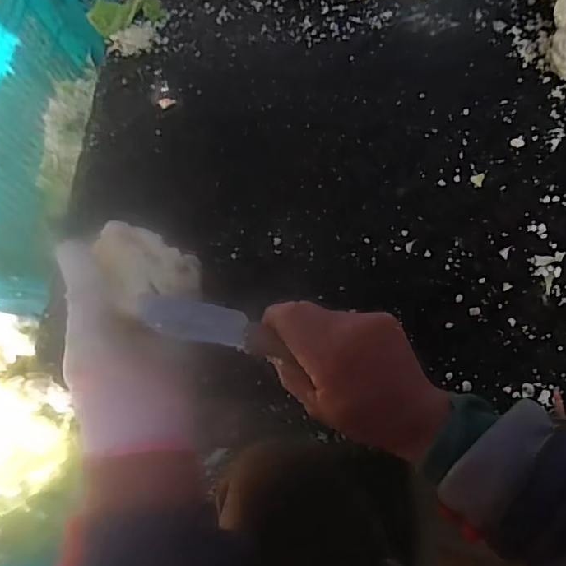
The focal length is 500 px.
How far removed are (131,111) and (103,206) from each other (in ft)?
0.418

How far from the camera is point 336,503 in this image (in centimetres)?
38.5

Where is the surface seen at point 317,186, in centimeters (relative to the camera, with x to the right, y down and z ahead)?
(4.1, -10.2, 55.3)

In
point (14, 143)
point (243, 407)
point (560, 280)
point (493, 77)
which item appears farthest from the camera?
point (14, 143)

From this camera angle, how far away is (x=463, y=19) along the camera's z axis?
606mm

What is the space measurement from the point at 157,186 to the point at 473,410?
42.5 centimetres

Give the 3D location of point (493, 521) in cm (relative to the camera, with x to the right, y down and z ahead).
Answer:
(12.6, 14.5, 27.0)

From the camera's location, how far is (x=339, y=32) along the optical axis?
62.7 cm

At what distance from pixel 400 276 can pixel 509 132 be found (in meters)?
0.213

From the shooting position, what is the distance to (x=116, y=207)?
1.894 feet

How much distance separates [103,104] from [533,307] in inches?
21.04

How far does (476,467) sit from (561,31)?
480 millimetres

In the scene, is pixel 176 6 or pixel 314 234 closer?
pixel 314 234

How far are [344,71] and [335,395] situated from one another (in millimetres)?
429

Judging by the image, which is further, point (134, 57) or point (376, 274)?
point (134, 57)

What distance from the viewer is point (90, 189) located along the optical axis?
0.598m

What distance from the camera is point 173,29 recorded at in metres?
0.668

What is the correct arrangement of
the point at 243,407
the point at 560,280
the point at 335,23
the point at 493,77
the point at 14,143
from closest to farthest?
the point at 243,407
the point at 560,280
the point at 493,77
the point at 335,23
the point at 14,143

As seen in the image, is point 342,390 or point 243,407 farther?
point 243,407

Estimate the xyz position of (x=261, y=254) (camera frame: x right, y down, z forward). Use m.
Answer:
(-0.018, -0.027, 0.539)

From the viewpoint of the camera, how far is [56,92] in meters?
0.978

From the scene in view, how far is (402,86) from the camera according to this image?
583 millimetres

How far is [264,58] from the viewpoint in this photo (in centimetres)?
63.2
